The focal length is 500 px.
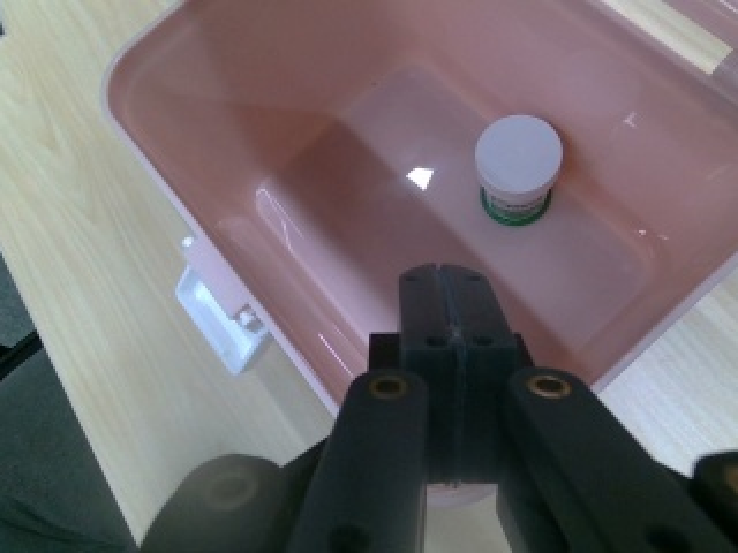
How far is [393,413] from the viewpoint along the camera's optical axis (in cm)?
6.7

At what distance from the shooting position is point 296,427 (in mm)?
286

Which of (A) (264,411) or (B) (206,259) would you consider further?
(A) (264,411)

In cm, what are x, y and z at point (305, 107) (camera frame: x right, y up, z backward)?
(-3.7, 10.1, -30.0)

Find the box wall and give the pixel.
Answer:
[289,335]

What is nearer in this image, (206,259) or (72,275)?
(206,259)

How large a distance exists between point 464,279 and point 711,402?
204 millimetres

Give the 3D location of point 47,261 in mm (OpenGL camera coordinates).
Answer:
(-221, 10, -356)

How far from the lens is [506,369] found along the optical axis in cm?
8.0

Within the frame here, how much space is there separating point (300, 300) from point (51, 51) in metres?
0.30

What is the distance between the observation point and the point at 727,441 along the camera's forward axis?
233 mm

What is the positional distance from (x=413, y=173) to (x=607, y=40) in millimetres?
131

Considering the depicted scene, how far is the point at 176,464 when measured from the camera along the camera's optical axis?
0.30 m

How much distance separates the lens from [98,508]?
0.40 meters

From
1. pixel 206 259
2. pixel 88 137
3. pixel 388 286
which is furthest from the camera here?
pixel 88 137

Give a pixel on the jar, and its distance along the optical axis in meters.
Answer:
(520, 160), 0.230 meters

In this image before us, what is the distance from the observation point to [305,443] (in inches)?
11.13

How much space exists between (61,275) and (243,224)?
0.14m

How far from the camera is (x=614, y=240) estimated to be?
0.869ft
